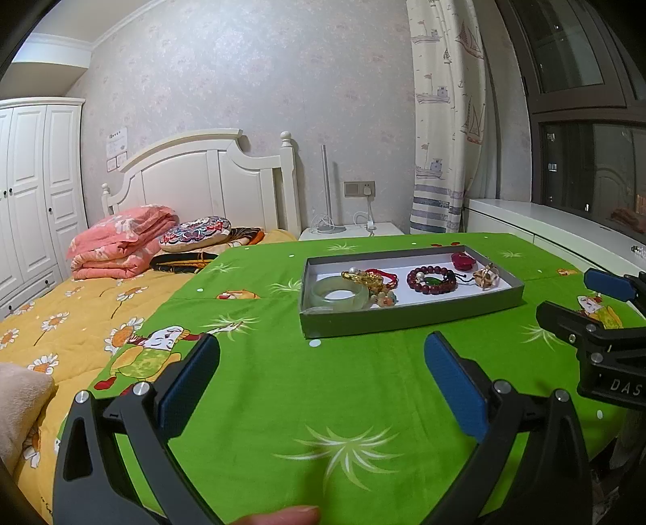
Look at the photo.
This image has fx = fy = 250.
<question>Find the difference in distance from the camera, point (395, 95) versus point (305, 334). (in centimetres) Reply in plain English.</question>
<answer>The depth of point (395, 95) exceeds that of point (305, 334) by 85.7 centimeters.</answer>
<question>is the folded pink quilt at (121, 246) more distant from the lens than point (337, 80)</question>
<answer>No.</answer>
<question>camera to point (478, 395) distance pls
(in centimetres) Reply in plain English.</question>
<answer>By my estimate, point (478, 395) is 6.2 centimeters from the camera.</answer>
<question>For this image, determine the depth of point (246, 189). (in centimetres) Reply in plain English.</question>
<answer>From where the picture was taken, point (246, 189) is about 131.4 centimeters away.</answer>
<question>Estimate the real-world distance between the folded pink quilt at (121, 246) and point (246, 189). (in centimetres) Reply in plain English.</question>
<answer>The Euclidean distance from the folded pink quilt at (121, 246) to point (246, 189) measures 75.8 centimeters.</answer>
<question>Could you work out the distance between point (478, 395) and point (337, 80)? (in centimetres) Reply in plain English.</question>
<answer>Taking depth into account, point (478, 395) and point (337, 80) are 148.5 centimeters apart.</answer>
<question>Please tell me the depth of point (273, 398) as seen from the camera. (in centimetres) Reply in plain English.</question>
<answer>The picture puts point (273, 398) at a depth of 18.3 centimeters.</answer>
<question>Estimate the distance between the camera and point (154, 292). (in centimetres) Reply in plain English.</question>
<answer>Relative to the camera, point (154, 292) sits at a depth of 76.1 centimeters.</answer>
